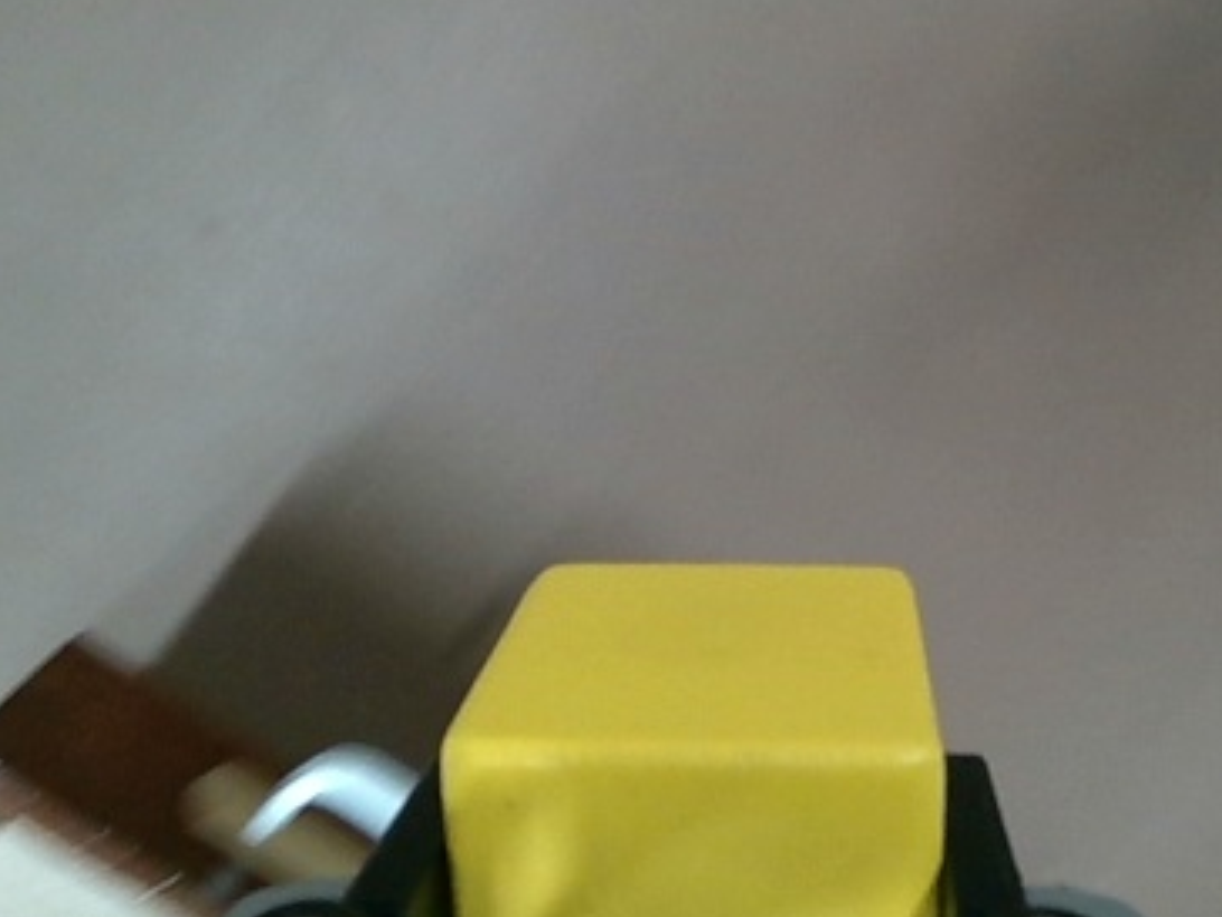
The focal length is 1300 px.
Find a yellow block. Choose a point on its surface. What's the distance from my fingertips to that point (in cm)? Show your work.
Where the fingertips would meet: at (718, 827), depth ≈ 16.4 cm
Yellow block: at (696, 754), depth ≈ 12.7 cm
Ahead = object depth - fingertip depth = 12.7 - 16.4 = -3.7 cm
Right of the fingertips ≈ 0.0 cm
Down from the fingertips ≈ -2.1 cm
Total distance = √(ahead² + right² + down²) = √((-3.7)² + 0.0² + (-2.1)²) = 4.3 cm
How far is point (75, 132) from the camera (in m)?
0.484
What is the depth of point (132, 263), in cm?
49.7
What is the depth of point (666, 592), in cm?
16.4
